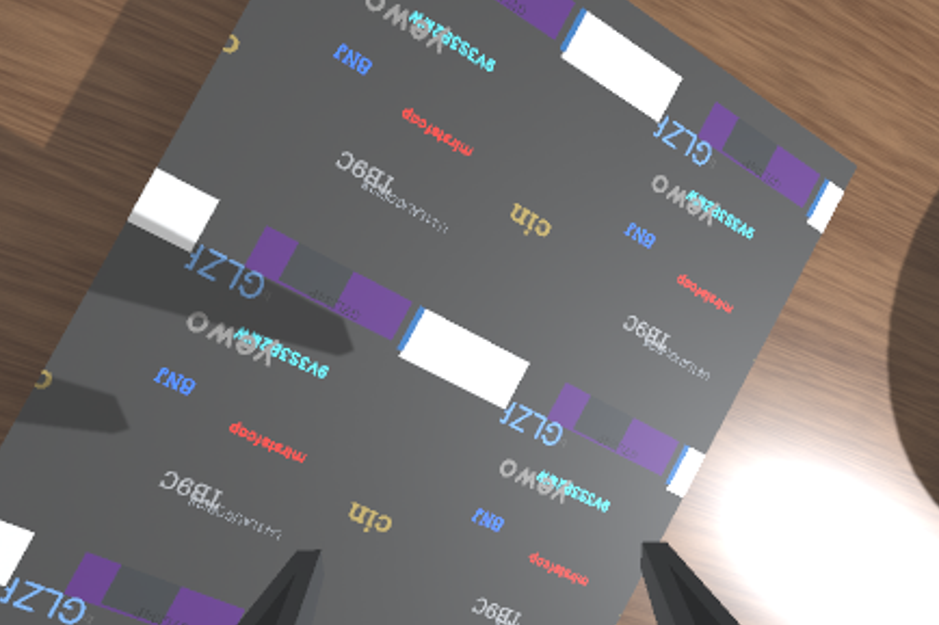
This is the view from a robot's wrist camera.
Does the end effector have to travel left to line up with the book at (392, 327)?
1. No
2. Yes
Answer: 2
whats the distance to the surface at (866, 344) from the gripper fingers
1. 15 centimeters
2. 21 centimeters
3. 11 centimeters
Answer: 1
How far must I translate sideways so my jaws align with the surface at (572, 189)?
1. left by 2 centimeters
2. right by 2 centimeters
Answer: 2
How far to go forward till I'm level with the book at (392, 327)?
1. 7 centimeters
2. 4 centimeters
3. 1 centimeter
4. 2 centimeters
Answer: 2
